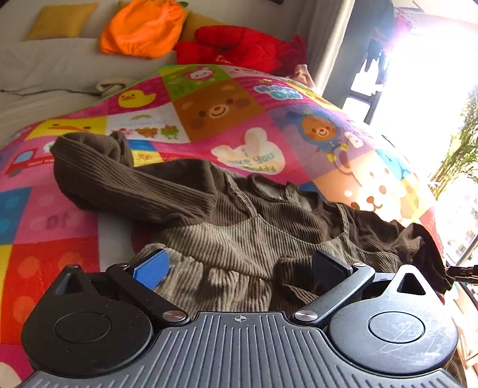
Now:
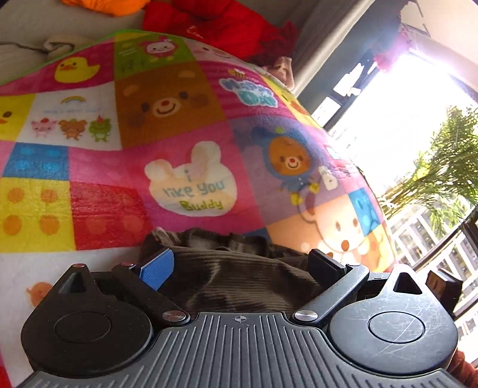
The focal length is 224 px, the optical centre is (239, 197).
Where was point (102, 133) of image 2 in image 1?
[172, 134]
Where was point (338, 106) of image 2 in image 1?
[368, 106]
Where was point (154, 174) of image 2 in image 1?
[219, 154]
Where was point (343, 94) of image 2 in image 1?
[368, 93]
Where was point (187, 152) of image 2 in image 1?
[241, 137]
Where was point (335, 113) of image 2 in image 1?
[367, 114]
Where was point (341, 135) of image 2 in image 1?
hidden
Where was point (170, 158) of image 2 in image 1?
[229, 143]
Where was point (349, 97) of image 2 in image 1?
[374, 95]
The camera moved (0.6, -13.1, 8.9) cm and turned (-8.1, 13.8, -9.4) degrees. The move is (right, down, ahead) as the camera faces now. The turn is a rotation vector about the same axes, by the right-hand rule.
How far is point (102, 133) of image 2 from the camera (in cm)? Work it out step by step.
In image 1: (172, 134)
Lens distortion: too large to triangulate
Depth ≈ 32.7 cm
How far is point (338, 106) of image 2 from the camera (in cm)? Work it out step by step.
In image 1: (368, 106)
Lens distortion: too large to triangulate
Depth ≈ 246.5 cm
